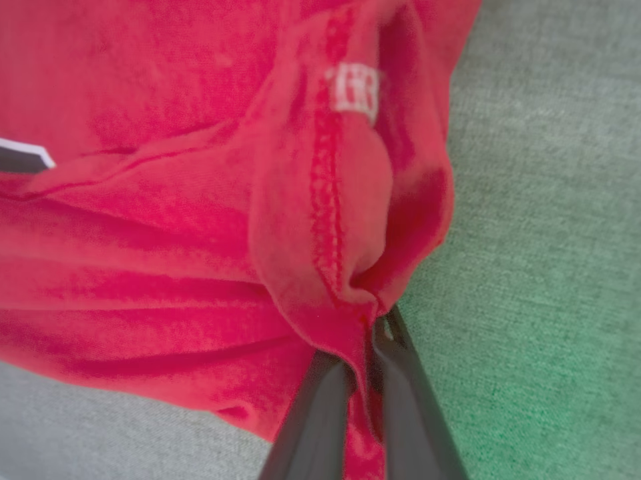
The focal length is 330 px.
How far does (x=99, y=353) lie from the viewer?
123mm

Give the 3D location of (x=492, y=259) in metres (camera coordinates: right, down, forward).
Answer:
(0.044, 0.005, 0.079)

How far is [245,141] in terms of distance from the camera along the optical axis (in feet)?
0.288

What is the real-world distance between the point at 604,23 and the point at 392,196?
0.059m

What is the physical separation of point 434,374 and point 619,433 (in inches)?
2.05

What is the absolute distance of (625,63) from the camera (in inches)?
2.54

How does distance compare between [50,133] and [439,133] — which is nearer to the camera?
[439,133]

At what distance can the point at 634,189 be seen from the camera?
0.066m

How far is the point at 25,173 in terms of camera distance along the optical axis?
0.121 m

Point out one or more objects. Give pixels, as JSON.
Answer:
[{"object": "hem", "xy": [354, 90]}]

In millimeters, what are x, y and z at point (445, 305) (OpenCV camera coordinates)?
(34, 18, 85)

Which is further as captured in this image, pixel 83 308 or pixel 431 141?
pixel 83 308

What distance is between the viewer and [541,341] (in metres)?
0.078

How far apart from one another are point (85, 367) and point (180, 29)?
116mm

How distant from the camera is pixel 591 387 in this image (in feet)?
0.244

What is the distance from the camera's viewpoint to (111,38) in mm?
102

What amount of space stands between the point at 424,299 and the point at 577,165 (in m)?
0.048

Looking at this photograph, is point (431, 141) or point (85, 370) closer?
point (431, 141)
